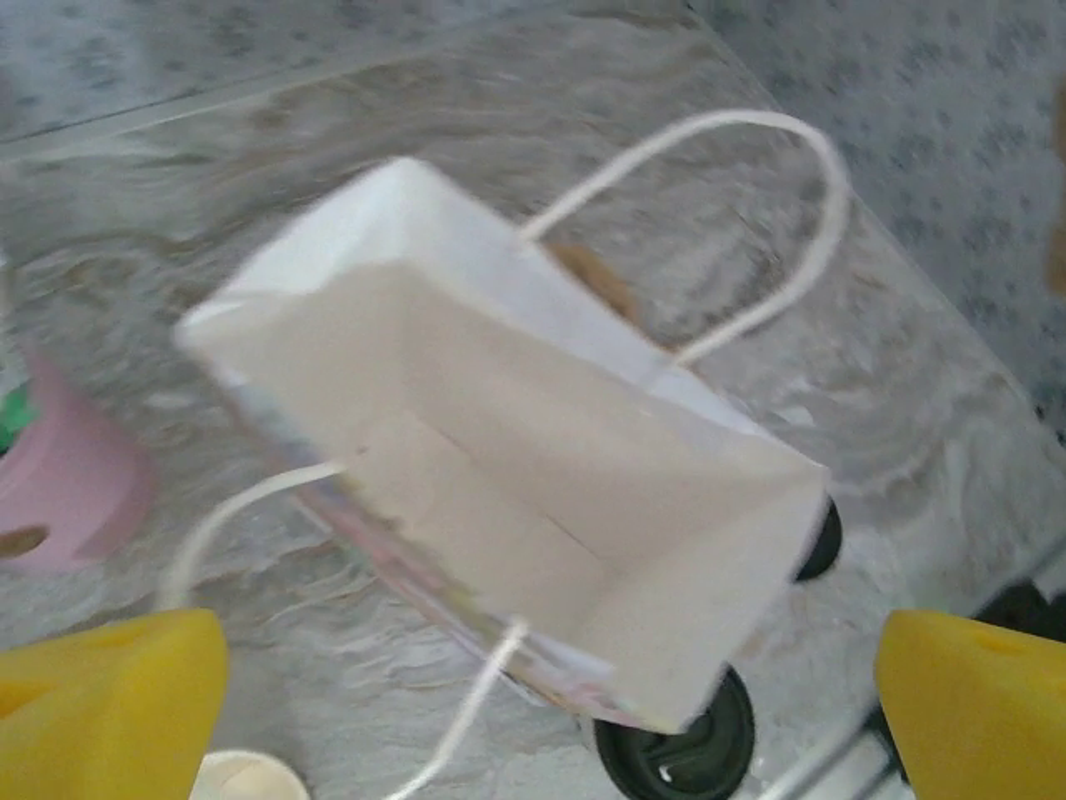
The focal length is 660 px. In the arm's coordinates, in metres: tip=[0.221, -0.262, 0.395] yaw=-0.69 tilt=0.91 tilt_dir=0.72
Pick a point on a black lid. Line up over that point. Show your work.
Black lid: at (702, 762)
Spot straight below the gripper: (437, 698)
Error right in the picture ~ 0.130 m
Error up in the picture ~ -0.032 m
Picture right, in the arm's axes = (cos(yaw), sin(yaw)) = (cos(-0.69), sin(-0.69)) = (0.771, -0.637)
Picture up, in the arm's axes = (-sin(yaw), cos(yaw)) = (0.637, 0.771)
Move = error right * picture right + error up * picture up = 0.130 * (0.771, -0.637) + (-0.032) * (0.637, 0.771) = (0.080, -0.107) m
Target = tip + move = (0.221, -0.262) + (0.080, -0.107) = (0.301, -0.369) m
Length of the move = sqrt(0.080**2 + (-0.107)**2) = 0.134 m
Lined up before moving (within 0.02 m)? 0.134 >= 0.02, so no
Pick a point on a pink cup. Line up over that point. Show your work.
Pink cup: at (75, 475)
Spot straight below the gripper: (437, 698)
Error right in the picture ~ -0.207 m
Error up in the picture ~ 0.106 m
Picture right, in the arm's axes = (cos(yaw), sin(yaw)) = (cos(-0.69), sin(-0.69)) = (0.771, -0.637)
Picture up, in the arm's axes = (-sin(yaw), cos(yaw)) = (0.637, 0.771)
Move = error right * picture right + error up * picture up = -0.207 * (0.771, -0.637) + 0.106 * (0.637, 0.771) = (-0.092, 0.214) m
Target = tip + move = (0.221, -0.262) + (-0.092, 0.214) = (0.129, -0.048) m
Length of the move = sqrt((-0.092)**2 + 0.214**2) = 0.233 m
Lined up before moving (within 0.02 m)? 0.233 >= 0.02, so no
